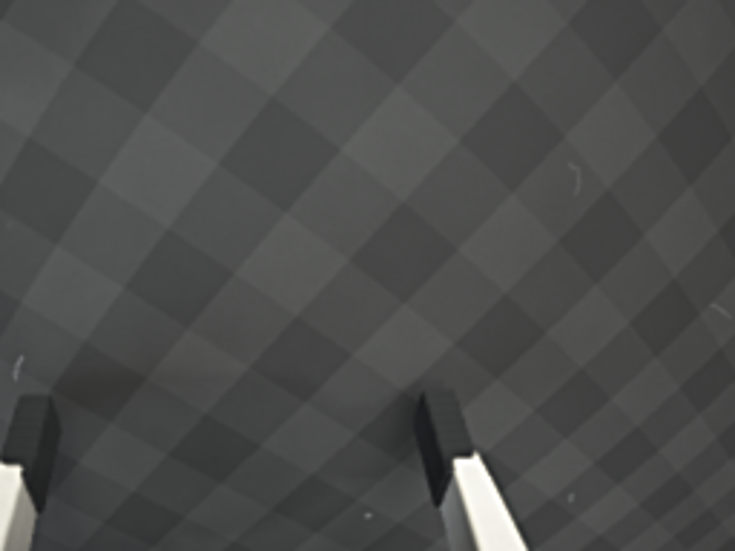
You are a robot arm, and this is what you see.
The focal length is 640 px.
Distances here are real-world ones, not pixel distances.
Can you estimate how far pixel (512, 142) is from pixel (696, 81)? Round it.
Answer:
Looks like 5cm.
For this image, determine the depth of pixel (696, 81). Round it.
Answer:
Approximately 12cm.
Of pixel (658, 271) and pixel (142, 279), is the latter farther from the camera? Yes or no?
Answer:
no
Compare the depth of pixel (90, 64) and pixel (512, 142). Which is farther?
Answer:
I think pixel (512, 142).
